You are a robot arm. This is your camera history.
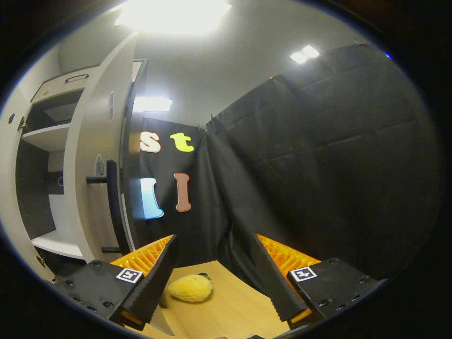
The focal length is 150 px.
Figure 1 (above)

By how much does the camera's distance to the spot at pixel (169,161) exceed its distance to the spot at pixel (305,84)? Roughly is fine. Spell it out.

sixteen inches

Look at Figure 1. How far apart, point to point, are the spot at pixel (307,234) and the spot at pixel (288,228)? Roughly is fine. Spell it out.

five inches

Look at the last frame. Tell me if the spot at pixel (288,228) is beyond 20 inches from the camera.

yes

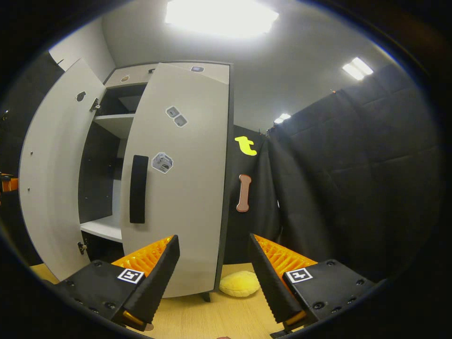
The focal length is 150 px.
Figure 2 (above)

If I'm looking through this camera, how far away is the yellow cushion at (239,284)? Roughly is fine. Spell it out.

eighteen inches

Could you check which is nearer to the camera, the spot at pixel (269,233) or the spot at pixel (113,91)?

the spot at pixel (113,91)

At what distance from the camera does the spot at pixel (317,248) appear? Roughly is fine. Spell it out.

twenty-eight inches

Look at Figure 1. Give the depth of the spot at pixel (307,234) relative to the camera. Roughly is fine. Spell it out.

twenty-six inches

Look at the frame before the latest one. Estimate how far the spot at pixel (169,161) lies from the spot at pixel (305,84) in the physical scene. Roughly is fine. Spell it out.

forty-two inches

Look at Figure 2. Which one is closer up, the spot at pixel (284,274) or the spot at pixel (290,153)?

the spot at pixel (284,274)

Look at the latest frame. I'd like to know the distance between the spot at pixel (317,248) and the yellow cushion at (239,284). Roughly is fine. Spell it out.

twenty-four inches

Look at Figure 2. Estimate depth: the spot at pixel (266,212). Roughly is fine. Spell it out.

forty-five inches

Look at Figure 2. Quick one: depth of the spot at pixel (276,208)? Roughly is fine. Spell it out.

forty-five inches

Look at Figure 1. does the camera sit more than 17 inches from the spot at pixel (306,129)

yes

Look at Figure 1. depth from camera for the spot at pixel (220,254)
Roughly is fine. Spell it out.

forty inches

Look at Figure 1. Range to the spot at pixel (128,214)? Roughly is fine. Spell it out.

eleven inches

